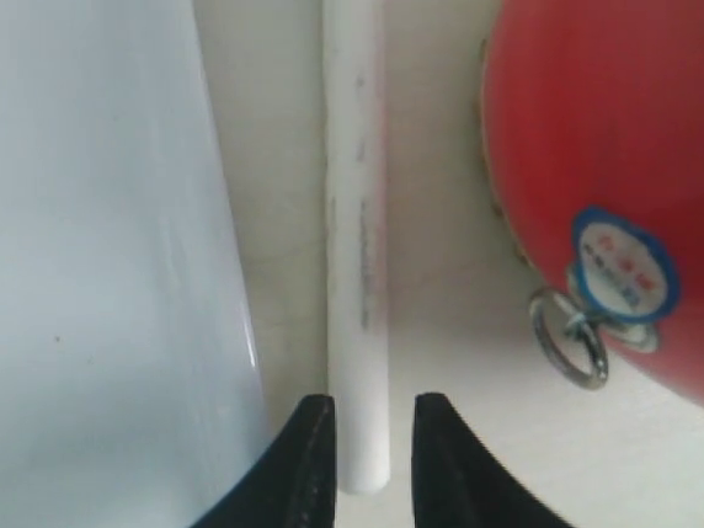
To aim the arm at the red drum near (624, 105), jog it 0.03 m to the right and 0.07 m up.
The distance between the lens and the red drum near (624, 105) is 0.08 m.
